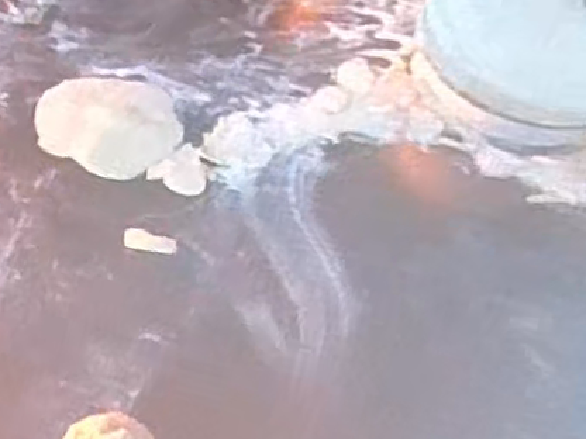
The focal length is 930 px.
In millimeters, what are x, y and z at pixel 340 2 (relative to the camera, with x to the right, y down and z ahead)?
(40, -198, 861)

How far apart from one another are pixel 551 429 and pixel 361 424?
117mm

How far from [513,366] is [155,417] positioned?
23.8 centimetres

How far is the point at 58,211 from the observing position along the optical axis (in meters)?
0.673

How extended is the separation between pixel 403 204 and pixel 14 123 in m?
0.311

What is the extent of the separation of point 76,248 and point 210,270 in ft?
0.321

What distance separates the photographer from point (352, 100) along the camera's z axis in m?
0.776

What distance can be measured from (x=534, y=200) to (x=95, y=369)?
355mm

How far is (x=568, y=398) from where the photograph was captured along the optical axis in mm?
640

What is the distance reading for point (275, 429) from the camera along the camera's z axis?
599 millimetres

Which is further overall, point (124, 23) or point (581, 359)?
point (124, 23)

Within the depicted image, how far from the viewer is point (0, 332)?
23.89 inches

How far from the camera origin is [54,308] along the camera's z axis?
0.622 meters

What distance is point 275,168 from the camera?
0.728 metres

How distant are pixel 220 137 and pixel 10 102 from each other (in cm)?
17.7

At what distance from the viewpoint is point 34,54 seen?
777 millimetres

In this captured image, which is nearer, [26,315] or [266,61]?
[26,315]

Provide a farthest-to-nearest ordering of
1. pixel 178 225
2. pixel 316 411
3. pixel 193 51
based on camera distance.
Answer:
pixel 193 51
pixel 178 225
pixel 316 411

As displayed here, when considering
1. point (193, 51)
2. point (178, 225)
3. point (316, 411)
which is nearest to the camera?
point (316, 411)

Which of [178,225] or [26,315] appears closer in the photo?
[26,315]

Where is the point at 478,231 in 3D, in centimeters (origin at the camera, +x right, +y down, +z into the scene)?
(13.1, 0.8, 72.0)

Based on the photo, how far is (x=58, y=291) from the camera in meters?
0.631

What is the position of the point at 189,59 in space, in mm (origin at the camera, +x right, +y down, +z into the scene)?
(-89, -137, 791)
